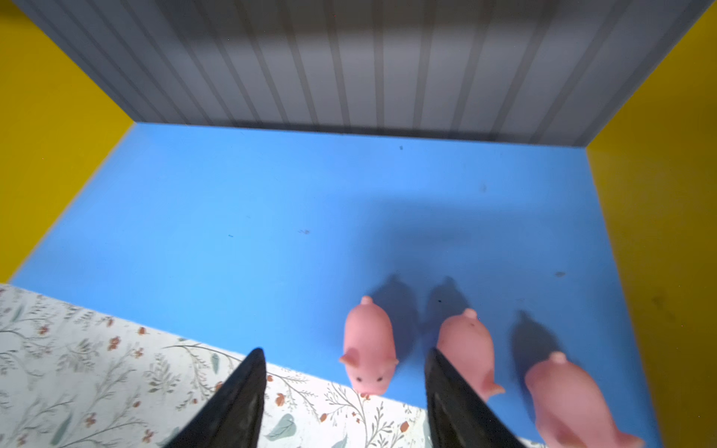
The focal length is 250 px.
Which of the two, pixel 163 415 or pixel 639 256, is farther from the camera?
pixel 163 415

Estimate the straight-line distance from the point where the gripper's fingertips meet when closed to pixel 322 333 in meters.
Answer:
0.08

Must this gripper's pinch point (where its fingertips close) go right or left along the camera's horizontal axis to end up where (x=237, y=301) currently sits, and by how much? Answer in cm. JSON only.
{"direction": "left", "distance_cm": 8.1}

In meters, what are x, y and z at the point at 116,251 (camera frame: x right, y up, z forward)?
(-0.211, -0.029, 0.232)

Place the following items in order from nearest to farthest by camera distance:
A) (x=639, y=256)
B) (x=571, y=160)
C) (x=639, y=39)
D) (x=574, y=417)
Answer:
1. (x=574, y=417)
2. (x=639, y=256)
3. (x=571, y=160)
4. (x=639, y=39)

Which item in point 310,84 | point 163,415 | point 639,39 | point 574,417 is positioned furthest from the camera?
point 310,84

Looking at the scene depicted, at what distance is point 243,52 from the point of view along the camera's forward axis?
35.8 cm

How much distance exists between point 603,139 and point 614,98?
0.591 ft

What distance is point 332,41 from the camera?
0.32 metres

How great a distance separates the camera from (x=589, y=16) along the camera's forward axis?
0.24m

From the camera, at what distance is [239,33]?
1.101ft

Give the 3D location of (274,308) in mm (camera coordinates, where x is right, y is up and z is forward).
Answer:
(-52, -63, 186)

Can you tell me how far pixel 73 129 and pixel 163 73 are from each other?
21.3 cm

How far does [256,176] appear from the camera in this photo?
249mm

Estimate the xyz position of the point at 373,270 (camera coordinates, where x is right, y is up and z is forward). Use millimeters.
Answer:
(21, -37, 188)

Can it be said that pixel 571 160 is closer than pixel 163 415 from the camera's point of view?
Yes

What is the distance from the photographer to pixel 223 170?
0.26 meters

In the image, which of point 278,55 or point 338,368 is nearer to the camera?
point 338,368

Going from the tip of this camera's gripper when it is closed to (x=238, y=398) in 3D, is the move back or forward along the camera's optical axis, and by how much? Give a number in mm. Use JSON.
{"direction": "back", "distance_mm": 28}

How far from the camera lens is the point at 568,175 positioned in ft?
0.66

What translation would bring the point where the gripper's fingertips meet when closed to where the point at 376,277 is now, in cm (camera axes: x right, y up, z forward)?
(2.4, 0.9, 9.1)

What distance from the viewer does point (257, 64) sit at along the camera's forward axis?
0.37 m

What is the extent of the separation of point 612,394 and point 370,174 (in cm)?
20.0

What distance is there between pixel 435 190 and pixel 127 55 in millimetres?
526

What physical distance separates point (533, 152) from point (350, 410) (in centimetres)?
29.6

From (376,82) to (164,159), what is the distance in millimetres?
280

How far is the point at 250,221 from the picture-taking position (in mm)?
225
